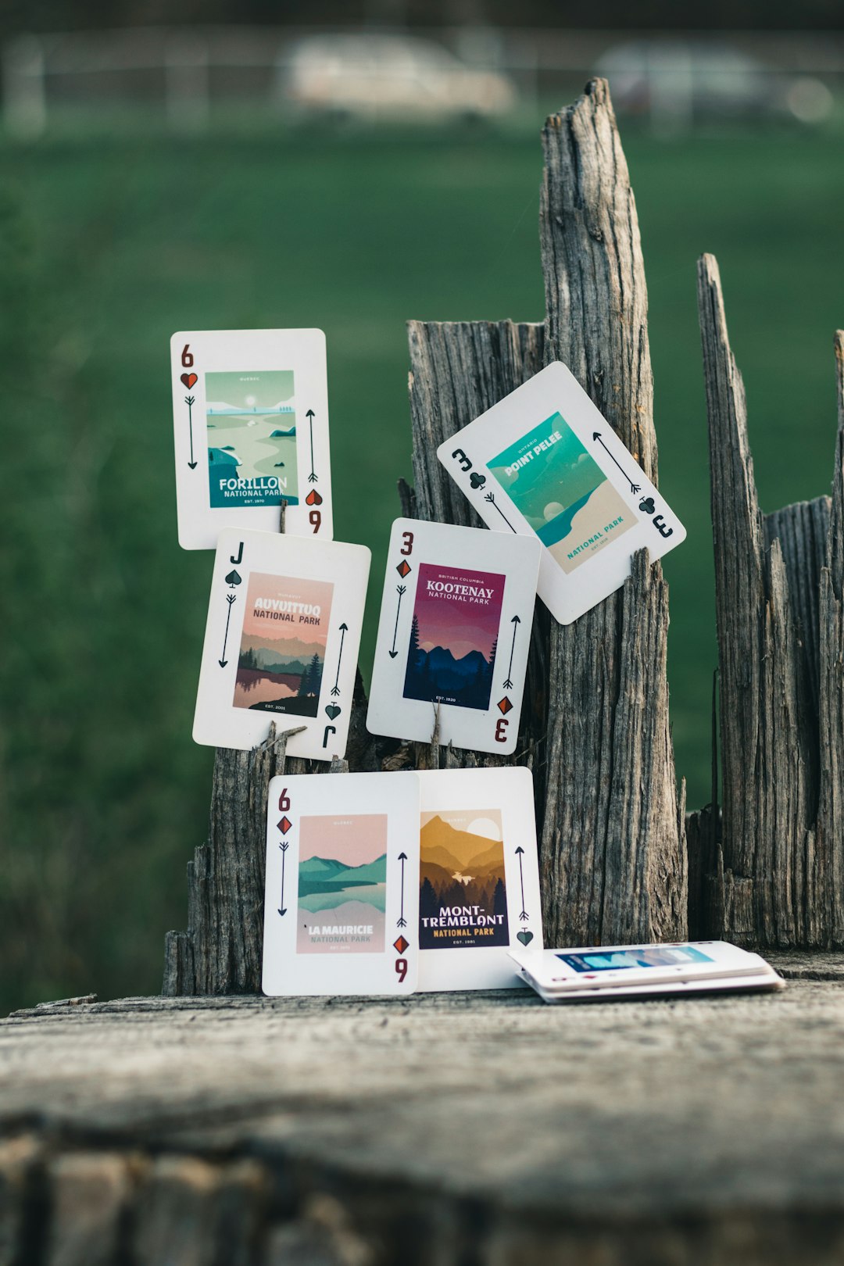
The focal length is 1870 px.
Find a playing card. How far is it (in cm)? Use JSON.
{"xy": [561, 490], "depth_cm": 77.7}
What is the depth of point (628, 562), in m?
0.76
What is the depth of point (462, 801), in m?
0.75
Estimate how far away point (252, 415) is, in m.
0.79
